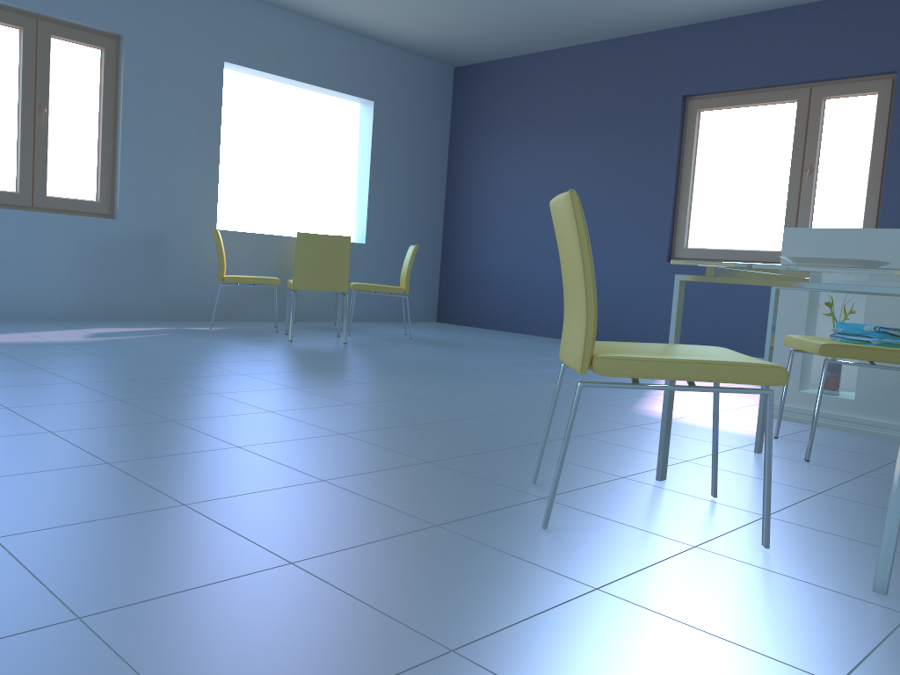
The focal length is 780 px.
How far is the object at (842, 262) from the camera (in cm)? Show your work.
Opposite edges: (782, 260), (888, 264)
Actual size ~ 25.4 cm
Size in pixels = sqrt((888 - 782)**2 + (264 - 260)**2) = 106 px
Depth = focal length * actual size / size in pixels = 780 * 25.4 / 106 = 186.9 cm
